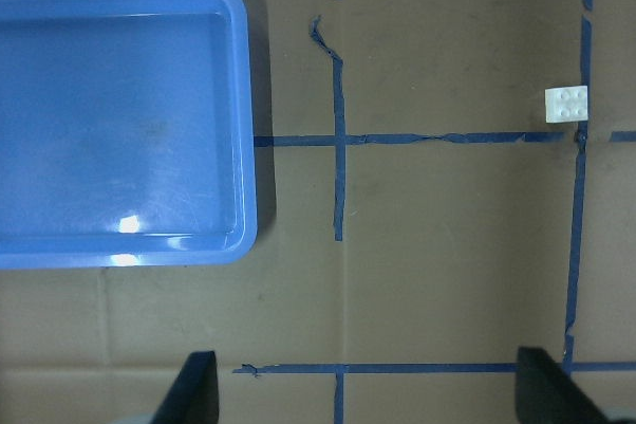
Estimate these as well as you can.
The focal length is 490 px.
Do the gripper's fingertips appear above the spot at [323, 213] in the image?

no

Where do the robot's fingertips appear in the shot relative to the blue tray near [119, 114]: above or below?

below

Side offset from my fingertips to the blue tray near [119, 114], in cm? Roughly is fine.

left 22 cm

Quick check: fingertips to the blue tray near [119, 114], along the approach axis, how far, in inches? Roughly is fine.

13 in

